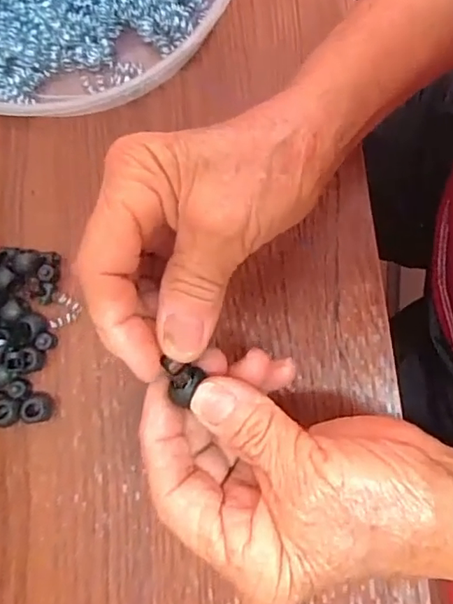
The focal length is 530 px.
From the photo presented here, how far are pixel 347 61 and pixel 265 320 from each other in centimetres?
14.5

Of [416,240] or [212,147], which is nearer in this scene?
[212,147]

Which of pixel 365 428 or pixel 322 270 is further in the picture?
pixel 322 270

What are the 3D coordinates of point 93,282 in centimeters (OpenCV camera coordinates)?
(-4.5, -0.9, 18.6)

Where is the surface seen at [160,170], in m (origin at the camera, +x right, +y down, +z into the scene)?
(-0.023, -0.048, 0.185)

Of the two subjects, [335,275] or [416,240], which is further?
[416,240]

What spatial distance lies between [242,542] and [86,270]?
0.349ft

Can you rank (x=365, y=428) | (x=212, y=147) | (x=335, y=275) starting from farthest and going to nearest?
(x=335, y=275), (x=365, y=428), (x=212, y=147)

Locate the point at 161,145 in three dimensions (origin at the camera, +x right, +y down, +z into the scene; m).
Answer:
(-0.022, -0.057, 0.185)

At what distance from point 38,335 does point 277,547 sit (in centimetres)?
16.7

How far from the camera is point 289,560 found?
192 mm

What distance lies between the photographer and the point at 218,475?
222 mm

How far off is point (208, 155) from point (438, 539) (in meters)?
0.153

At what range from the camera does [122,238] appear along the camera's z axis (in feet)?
0.606

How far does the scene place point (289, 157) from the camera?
0.607ft

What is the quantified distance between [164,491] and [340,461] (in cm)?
6.4

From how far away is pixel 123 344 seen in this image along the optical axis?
0.191 m

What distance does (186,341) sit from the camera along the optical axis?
20.2 cm

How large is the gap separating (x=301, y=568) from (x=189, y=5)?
0.951 ft

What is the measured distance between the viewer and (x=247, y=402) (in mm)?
210

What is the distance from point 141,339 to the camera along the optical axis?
0.635ft

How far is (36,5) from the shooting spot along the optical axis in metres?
0.296

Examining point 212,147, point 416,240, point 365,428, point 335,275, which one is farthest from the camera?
point 416,240
